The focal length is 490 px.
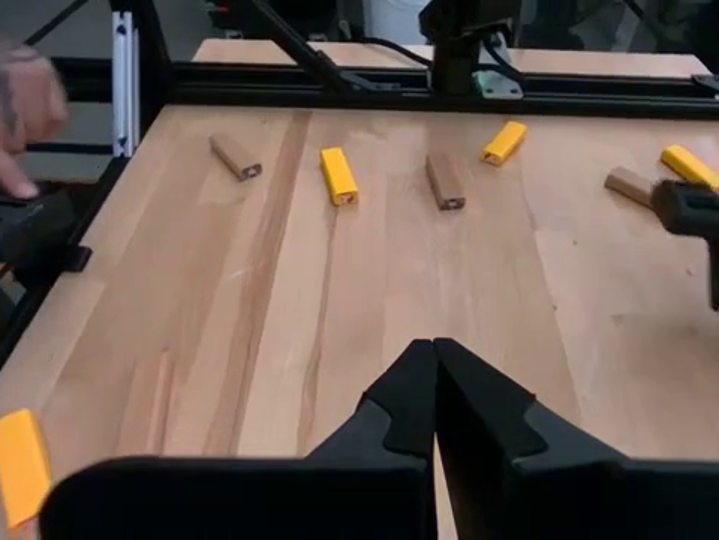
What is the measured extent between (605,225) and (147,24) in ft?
1.727

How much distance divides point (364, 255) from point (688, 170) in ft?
1.177

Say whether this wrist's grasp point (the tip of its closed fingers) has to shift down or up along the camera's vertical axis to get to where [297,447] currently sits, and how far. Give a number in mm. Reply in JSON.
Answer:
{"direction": "down", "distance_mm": 97}

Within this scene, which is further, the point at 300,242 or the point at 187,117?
the point at 187,117

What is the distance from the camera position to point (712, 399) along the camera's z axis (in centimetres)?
32.9

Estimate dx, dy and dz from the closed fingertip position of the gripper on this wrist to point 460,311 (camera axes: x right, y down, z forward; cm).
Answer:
(6.5, 1.4, 28.0)

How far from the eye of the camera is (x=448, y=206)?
468mm

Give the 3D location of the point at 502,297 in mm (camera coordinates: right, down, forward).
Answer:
(119, 23, 396)

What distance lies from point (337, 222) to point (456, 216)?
114mm

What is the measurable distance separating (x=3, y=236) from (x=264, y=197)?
0.212m

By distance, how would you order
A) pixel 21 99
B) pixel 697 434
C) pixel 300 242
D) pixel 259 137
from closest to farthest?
pixel 697 434
pixel 21 99
pixel 300 242
pixel 259 137

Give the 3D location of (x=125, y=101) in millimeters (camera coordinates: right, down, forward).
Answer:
(-251, -181, 535)

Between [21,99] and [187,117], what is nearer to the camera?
[21,99]

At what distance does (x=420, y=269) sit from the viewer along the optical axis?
1.377 feet

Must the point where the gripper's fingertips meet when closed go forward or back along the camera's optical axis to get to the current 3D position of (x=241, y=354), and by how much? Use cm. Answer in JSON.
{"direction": "forward", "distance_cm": 25.8}

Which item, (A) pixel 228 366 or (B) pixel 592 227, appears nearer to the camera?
(A) pixel 228 366

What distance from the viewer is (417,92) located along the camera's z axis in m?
0.583

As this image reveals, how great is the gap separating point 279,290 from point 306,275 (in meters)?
0.027

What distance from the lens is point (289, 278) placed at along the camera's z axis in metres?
0.415

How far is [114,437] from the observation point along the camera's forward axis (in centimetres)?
32.6

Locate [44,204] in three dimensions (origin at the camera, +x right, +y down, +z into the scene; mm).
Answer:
(-235, -49, 373)

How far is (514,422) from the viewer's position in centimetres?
6.5

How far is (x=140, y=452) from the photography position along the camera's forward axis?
0.319m

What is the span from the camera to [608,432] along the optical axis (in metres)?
0.316

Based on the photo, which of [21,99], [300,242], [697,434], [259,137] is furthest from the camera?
[259,137]

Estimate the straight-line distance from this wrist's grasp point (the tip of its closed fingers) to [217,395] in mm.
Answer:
272

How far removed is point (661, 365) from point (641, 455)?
7.9 centimetres
